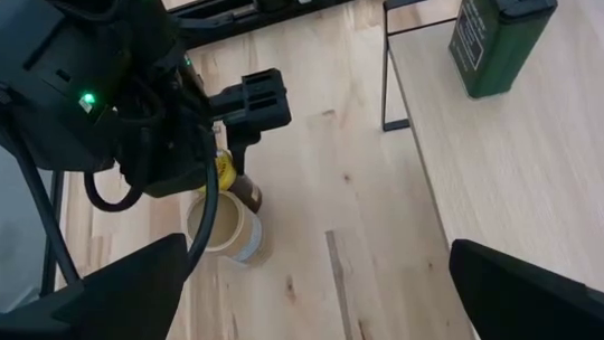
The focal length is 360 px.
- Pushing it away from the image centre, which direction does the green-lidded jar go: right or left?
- Right
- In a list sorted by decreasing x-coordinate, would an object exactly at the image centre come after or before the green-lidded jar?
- After
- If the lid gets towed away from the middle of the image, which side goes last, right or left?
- Left
